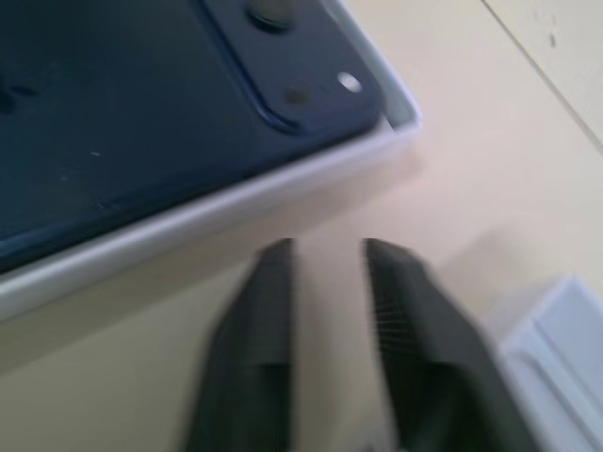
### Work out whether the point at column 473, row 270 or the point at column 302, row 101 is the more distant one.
point at column 473, row 270

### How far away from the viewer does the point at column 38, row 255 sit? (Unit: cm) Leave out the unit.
7.5

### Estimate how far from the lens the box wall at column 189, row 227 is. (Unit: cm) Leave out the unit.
9.1

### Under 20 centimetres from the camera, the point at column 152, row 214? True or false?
true

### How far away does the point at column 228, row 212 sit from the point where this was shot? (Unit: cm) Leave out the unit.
9.5

